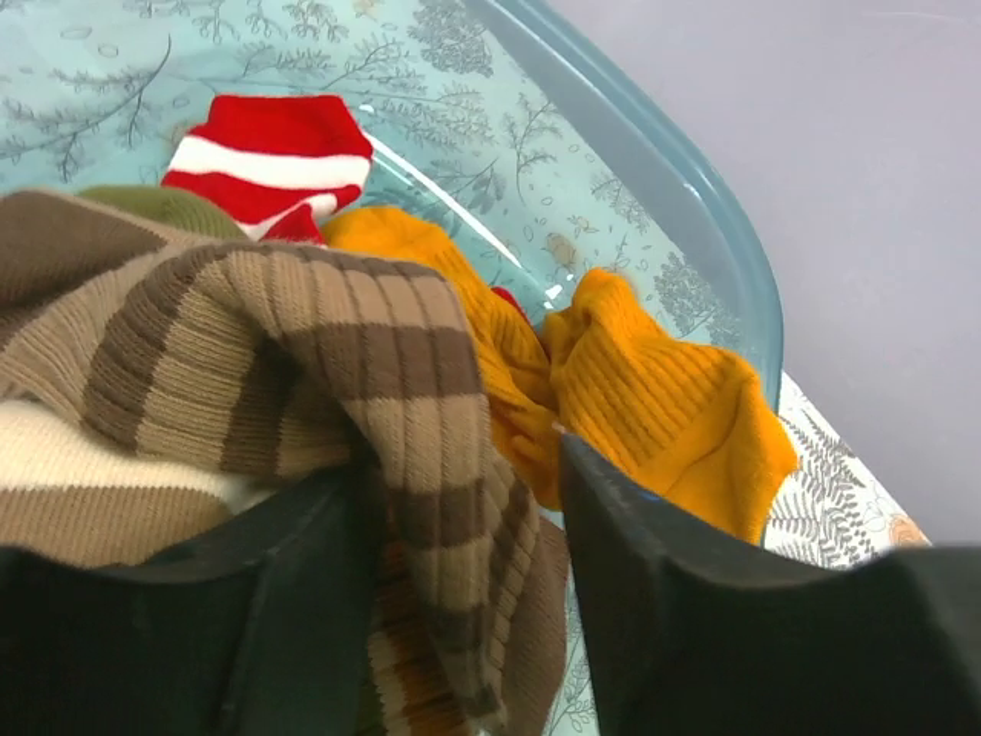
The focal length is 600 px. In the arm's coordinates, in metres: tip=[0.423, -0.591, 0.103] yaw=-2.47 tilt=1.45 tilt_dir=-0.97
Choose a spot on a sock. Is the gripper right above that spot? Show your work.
Sock: pixel (307, 353)
Going straight down, the gripper lands at: (371, 520)
Gap right in the image ~ -0.052 m
Gap up in the image ~ -0.014 m, ignoring height (the point only appears above the landing spot because of the viewpoint)
Image right, in the arm's axes = (cos(yaw), sin(yaw)) = (cos(-2.47), sin(-2.47)) = (-0.783, -0.622)
Image up, in the arm's axes = (-sin(yaw), cos(yaw)) = (0.622, -0.783)
Move = gap right * image right + gap up * image up = -0.052 * (-0.783, -0.622) + (-0.014) * (0.622, -0.783) = (0.032, 0.043) m
Goal = tip + move = (0.423, -0.591) + (0.032, 0.043) = (0.455, -0.548) m
Length of the move = sqrt(0.032**2 + 0.043**2) = 0.054 m
Lined up (within 0.02 m)? 0.054 >= 0.02, so no
